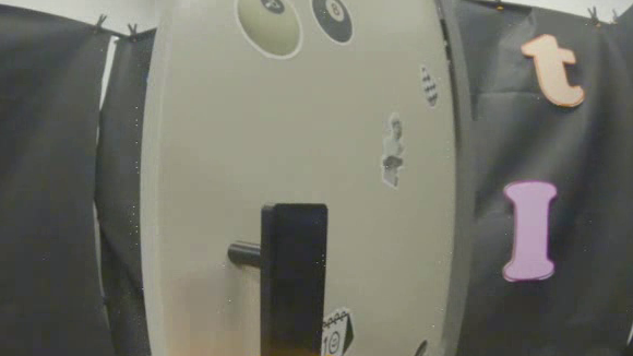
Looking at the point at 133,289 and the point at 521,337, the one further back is the point at 133,289.
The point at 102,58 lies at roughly 1.151 meters from the camera.
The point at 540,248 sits 0.815 meters from the camera.
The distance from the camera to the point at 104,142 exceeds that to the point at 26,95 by 0.278 meters.
